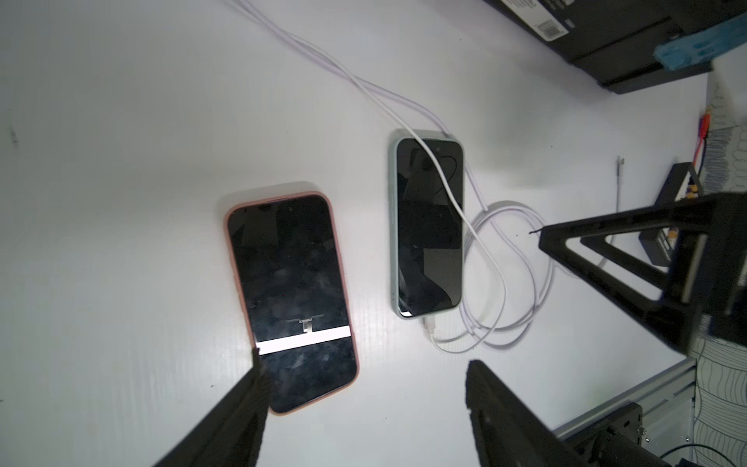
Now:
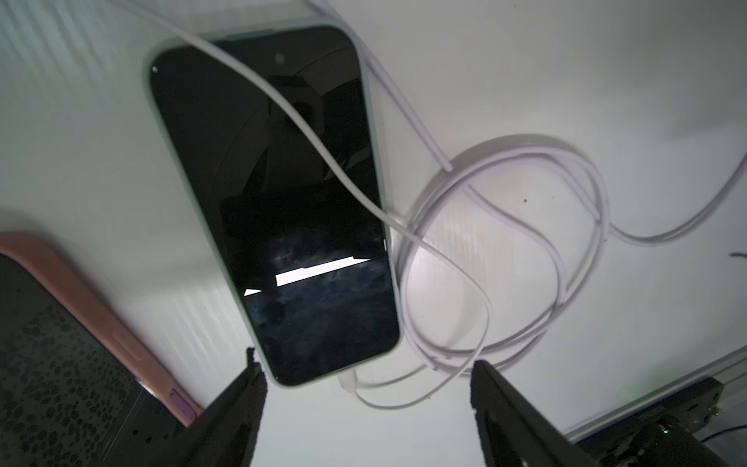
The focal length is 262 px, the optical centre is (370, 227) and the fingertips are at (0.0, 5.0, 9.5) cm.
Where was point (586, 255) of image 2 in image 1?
[547, 274]
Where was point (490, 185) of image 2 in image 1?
[501, 222]
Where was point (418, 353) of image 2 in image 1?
[465, 322]
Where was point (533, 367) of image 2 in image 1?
[524, 354]
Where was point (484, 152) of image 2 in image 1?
[499, 205]
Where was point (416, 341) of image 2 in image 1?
[466, 309]
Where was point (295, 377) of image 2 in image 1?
[408, 310]
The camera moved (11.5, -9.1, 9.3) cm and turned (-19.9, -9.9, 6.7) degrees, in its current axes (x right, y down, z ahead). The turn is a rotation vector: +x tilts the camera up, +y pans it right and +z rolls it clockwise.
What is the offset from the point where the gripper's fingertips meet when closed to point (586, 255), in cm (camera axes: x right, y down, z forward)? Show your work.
Same point in image 1: (547, 274)
Lens distortion: small
With the camera's turn undone = (547, 274) rotated by (19.9, 9.9, -6.7) degrees = (625, 155)
Disparity in y = 155 - 255 = -100 px
Pixels from centre = 155 - 227 = -72 px
Depth = (focal length * move down - pixels from centre * move ahead) / disparity = (262 * (-9.1) - (-72) * 9.3) / (-100) = (-2384.2 - (-669.6)) / (-100) = -1714.6 / (-100) = 17.1 cm
Right of the camera: about 14.2 cm
Down from the camera: about 1.7 cm
Offset = (right, down, depth) - fingertips = (14.2, 1.7, 17.1) - (0.0, 5.0, 9.5) = (14.2, -3.3, 7.6) cm
Is that point where the fingertips would close? no
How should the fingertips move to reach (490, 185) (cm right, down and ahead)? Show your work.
Same point in image 1: (501, 222)
Lens distortion: small
With the camera's turn undone = (501, 222) rotated by (19.9, 9.9, -6.7) degrees = (571, 98)
Disparity in y = 98 - 185 = -87 px
Pixels from centre = 98 - 227 = -129 px
Depth = (focal length * move down - pixels from centre * move ahead) / disparity = (262 * (-9.1) - (-129) * 9.3) / (-87) = (-2384.2 - (-1199.7)) / (-87) = -1184.5 / (-87) = 13.6 cm
Right of the camera = (x - centre x) * depth / focal length = (490 - 370) * 13.6 / 262 = 6.2 cm
Down from the camera = (y - centre y) * depth / focal length = (185 - 227) * 13.6 / 262 = -2.2 cm
Offset = (right, down, depth) - fingertips = (6.2, -2.2, 13.6) - (0.0, 5.0, 9.5) = (6.2, -7.2, 4.1) cm
Is that point where the fingertips would close? no
